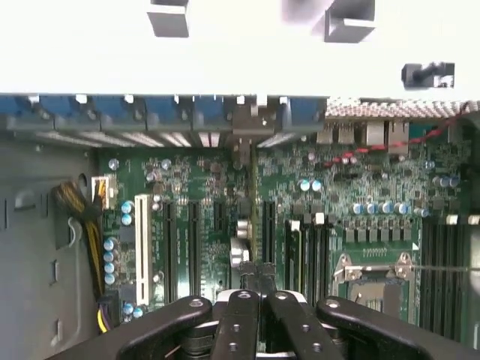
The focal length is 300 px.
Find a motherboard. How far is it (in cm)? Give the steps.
Location: (346, 228)
Edges: (103, 219), (455, 237)
Size in the image = √((455 − 103)² + (237 − 219)²) = 352 px
Actual size ≈ 30.4 cm
Distance from the camera = focal length × actual size ÷ size in the image = 300 × 30.4 ÷ 352 = 25.9 cm
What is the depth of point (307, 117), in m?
0.135
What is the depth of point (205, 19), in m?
0.254
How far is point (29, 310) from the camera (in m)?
0.157
